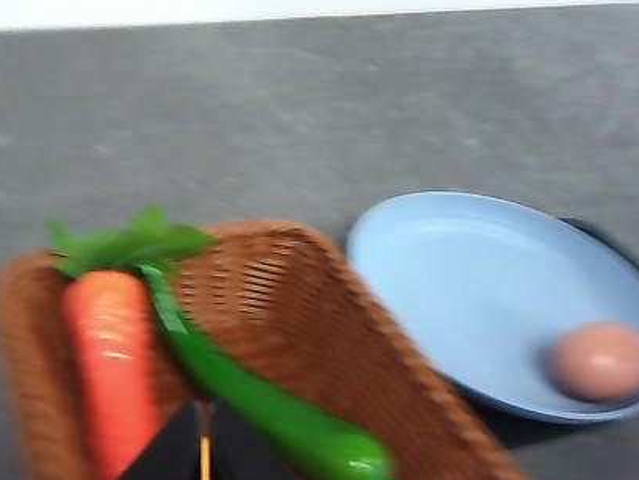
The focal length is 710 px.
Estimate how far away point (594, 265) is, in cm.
51.8
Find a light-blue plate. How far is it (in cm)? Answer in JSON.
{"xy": [484, 278], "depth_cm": 51.3}
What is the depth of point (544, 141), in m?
0.698
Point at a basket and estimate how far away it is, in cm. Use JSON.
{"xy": [273, 292], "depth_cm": 43.4}
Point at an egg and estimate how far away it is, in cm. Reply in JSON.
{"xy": [603, 360], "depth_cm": 41.5}
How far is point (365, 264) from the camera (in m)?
0.497
